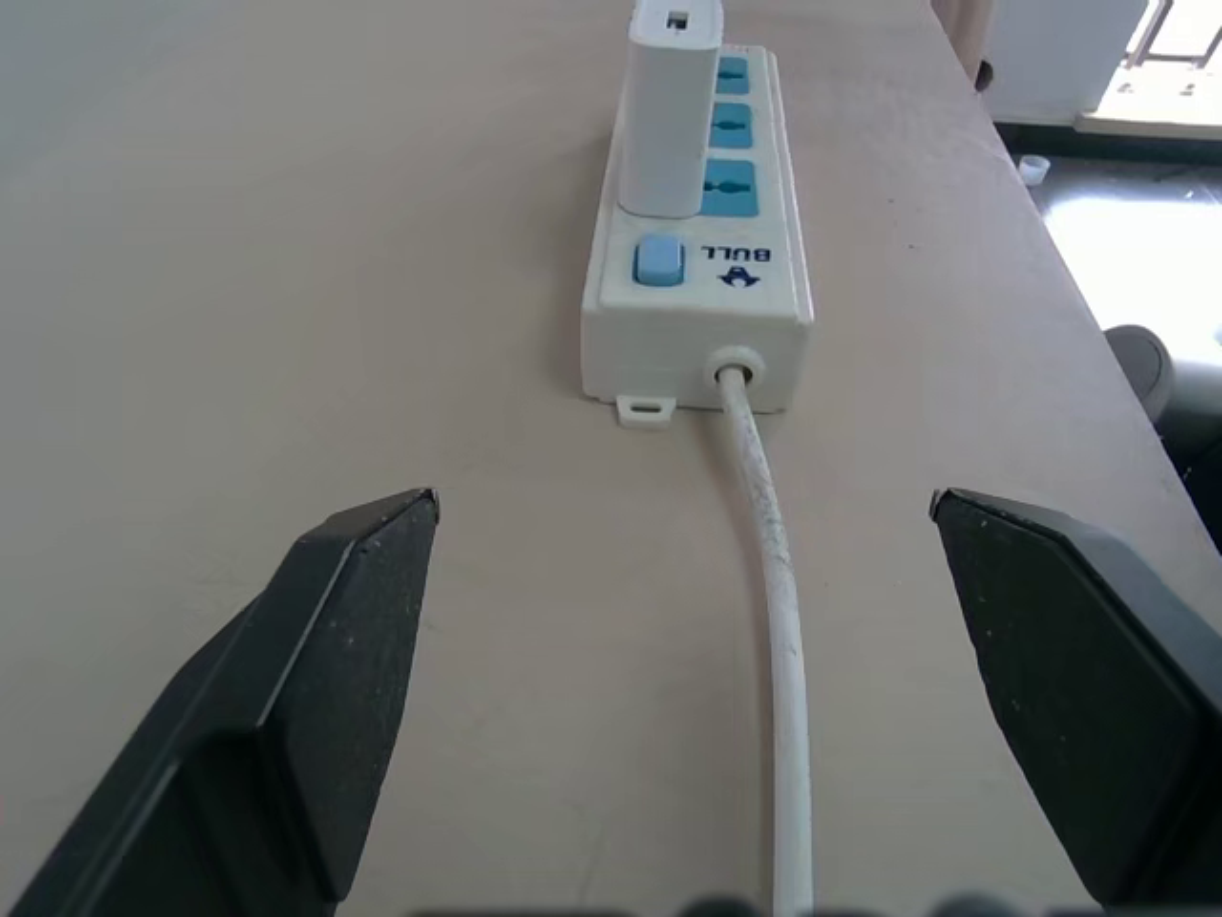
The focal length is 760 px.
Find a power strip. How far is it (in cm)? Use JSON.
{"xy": [697, 295], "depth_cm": 18.2}
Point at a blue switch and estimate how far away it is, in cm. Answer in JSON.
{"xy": [659, 253], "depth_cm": 18.6}
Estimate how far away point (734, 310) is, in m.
0.179
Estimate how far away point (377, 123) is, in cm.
30.4
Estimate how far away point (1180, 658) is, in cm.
6.1
